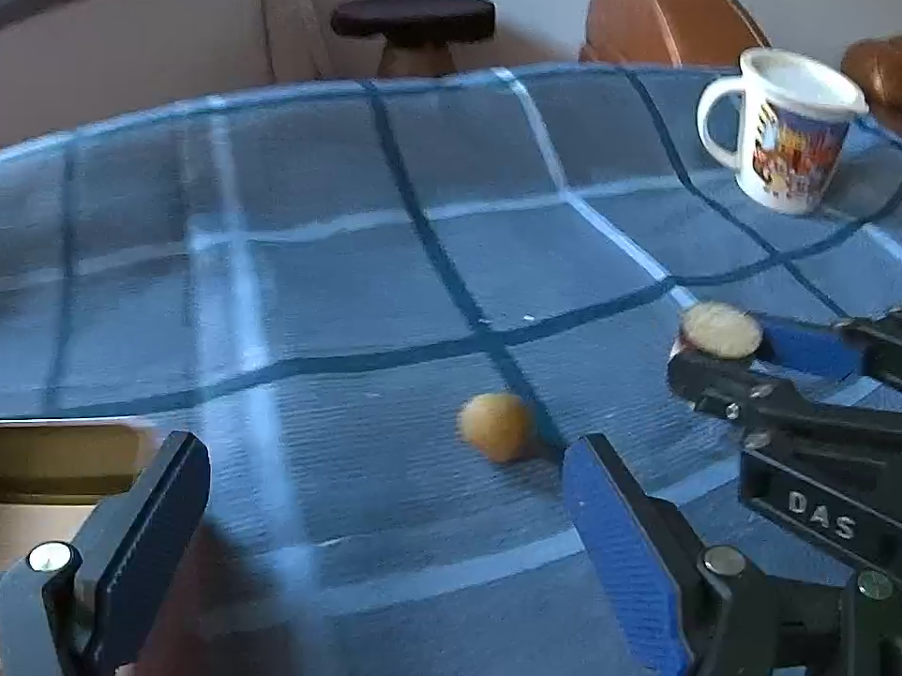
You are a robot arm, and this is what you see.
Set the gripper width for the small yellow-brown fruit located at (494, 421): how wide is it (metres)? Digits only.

0.027

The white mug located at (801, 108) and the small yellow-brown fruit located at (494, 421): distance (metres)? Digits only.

0.297

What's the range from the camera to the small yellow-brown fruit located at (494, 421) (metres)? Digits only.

0.197

